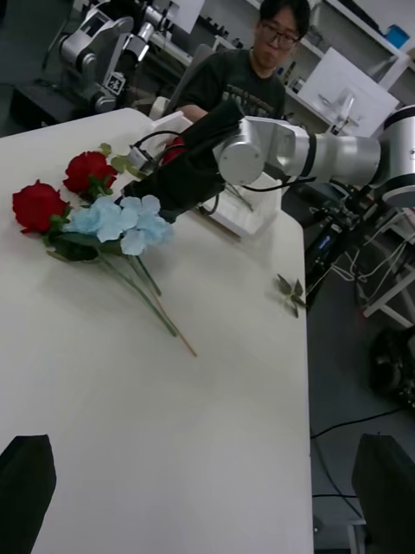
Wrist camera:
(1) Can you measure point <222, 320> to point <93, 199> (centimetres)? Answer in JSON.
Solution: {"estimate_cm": 33.0}
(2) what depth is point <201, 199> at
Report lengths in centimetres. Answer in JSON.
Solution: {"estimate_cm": 54.4}
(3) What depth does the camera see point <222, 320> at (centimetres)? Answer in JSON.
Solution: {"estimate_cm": 60.8}
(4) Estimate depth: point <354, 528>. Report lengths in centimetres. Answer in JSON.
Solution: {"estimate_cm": 63.6}
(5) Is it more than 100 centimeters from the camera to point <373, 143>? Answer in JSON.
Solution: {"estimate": false}
